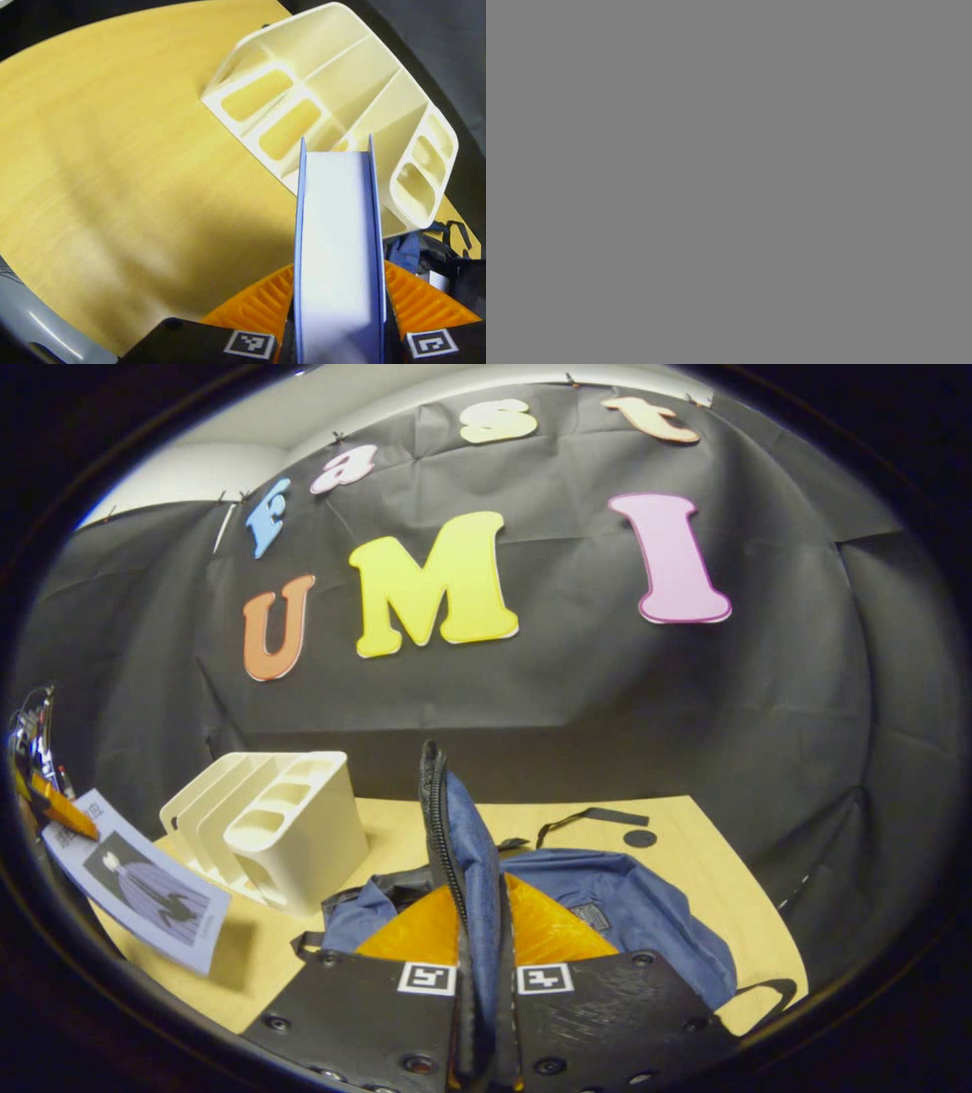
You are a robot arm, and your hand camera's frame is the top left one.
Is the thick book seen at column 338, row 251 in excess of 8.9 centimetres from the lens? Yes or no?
yes
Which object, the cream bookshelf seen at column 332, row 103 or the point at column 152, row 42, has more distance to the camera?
cream bookshelf seen at column 332, row 103
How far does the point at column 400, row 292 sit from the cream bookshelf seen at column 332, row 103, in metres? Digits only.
0.426
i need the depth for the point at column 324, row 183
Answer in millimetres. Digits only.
136
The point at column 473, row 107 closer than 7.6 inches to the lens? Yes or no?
no
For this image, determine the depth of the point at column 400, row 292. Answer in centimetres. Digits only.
9.7
